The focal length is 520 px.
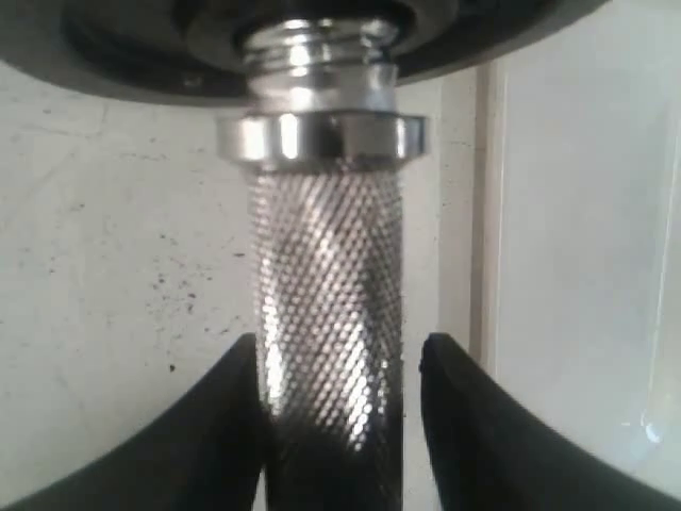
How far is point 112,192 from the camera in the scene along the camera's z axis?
4.22 inches

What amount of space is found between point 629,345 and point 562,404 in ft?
0.230

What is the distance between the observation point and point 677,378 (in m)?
0.337

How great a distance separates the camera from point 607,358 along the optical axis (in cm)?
26.6

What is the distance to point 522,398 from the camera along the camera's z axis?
0.218m

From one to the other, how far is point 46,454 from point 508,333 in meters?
0.160

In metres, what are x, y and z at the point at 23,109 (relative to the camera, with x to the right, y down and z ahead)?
(-0.057, -0.022, 0.096)

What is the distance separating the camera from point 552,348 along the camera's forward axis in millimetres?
230

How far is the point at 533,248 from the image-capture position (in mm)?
211

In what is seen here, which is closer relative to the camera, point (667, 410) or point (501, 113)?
point (501, 113)

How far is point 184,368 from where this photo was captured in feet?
0.397

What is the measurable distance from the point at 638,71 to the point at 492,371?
0.162 meters

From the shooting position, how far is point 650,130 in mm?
268

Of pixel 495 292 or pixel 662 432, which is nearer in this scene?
pixel 495 292

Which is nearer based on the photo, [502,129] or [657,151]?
[502,129]

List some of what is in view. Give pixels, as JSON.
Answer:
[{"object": "dumbbell bar", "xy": [331, 320]}]

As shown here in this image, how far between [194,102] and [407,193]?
74 mm

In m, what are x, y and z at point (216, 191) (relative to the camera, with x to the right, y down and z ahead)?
(-0.028, -0.009, 0.121)
